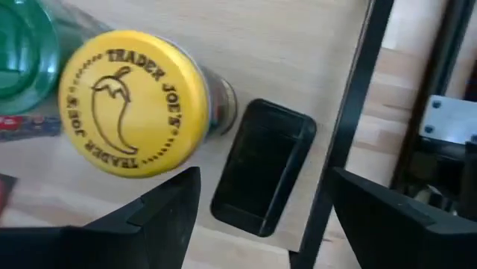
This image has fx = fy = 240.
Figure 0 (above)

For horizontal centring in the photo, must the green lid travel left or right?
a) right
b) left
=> a
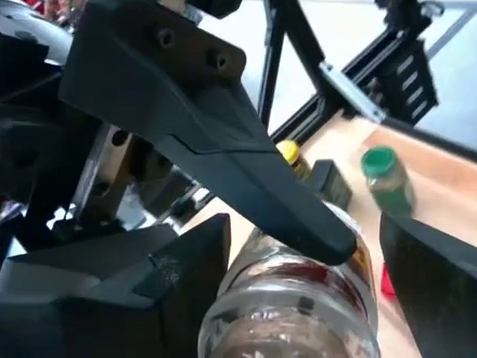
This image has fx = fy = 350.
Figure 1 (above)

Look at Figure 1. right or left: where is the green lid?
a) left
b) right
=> b
